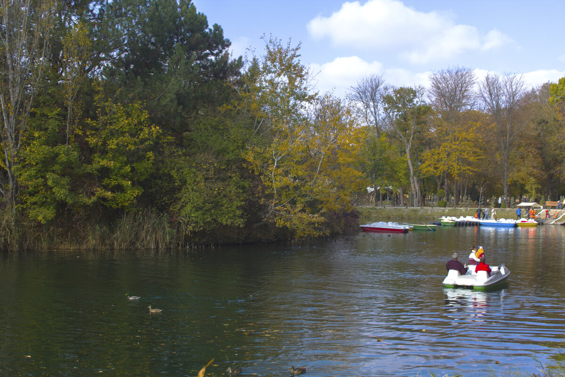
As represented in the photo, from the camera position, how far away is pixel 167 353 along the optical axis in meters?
9.55

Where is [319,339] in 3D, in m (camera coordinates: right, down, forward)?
(0.84, 3.40, 10.52)

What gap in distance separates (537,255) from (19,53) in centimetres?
2969

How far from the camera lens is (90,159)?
84.8ft

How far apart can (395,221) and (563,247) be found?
90.1ft

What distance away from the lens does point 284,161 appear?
29312 millimetres

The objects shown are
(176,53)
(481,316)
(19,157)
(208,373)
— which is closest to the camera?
(208,373)

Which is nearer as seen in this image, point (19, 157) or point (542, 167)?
point (19, 157)

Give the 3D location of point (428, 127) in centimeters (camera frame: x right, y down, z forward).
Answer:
(2037, -856, 6512)

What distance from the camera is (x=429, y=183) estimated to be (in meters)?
78.5

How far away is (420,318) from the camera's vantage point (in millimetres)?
12492

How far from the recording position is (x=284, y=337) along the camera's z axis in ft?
35.1

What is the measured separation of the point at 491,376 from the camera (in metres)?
7.79

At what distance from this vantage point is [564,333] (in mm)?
10914

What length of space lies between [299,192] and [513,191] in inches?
2198

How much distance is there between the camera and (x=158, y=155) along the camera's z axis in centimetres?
2819

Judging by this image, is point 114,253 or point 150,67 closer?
point 114,253

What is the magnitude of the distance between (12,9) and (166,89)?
8.54 m

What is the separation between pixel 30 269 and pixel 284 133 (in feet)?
56.2

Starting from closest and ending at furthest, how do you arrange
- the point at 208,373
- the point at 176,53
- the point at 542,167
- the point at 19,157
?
the point at 208,373 < the point at 19,157 < the point at 176,53 < the point at 542,167

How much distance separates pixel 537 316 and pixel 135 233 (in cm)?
2070

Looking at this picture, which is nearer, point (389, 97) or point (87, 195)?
point (87, 195)

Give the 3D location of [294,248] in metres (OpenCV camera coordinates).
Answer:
(0.77, 3.81, 29.88)
